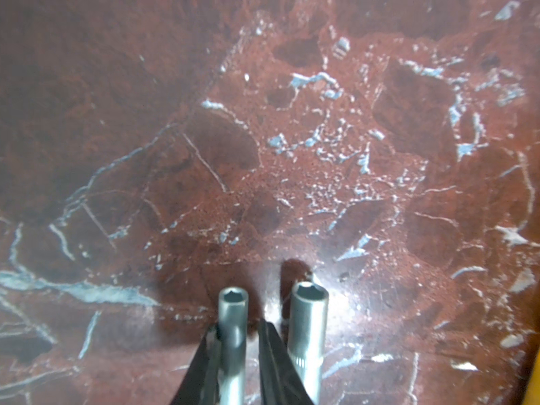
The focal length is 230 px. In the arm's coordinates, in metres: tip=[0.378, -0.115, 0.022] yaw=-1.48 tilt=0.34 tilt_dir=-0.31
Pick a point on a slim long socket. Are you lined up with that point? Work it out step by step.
Slim long socket: at (232, 298)
Where the gripper would land: (240, 332)
Error right in the picture ≈ -0.003 m
Error up in the picture ≈ 0.017 m
Picture right, in the arm's axes = (cos(yaw), sin(yaw)) = (cos(-1.48), sin(-1.48)) = (0.091, -0.996)
Picture up, in the arm's axes = (-sin(yaw), cos(yaw)) = (0.996, 0.091)
Move = error right * picture right + error up * picture up = -0.003 * (0.091, -0.996) + 0.017 * (0.996, 0.091) = (0.017, 0.005) m
New position = tip + move = (0.378, -0.115) + (0.017, 0.005) = (0.395, -0.110) m
Length of the move = sqrt(0.017^2 + 0.005^2) = 0.018 m
Lined up (within 0.02 m)? 0.018 < 0.02, so yes
